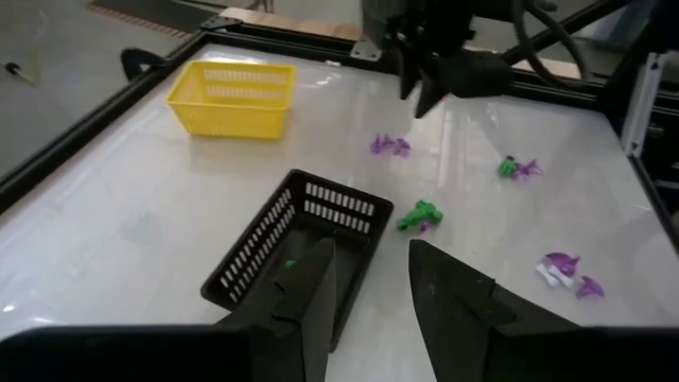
Which half of the photo would you search to find the small purple trinket at pixel <559, 259>, right or left?
=> right
Suppose the small purple trinket at pixel <559, 259> were carried across to the other side of the gripper. Would the gripper then be to the right of it, as the camera sees it?
=> yes
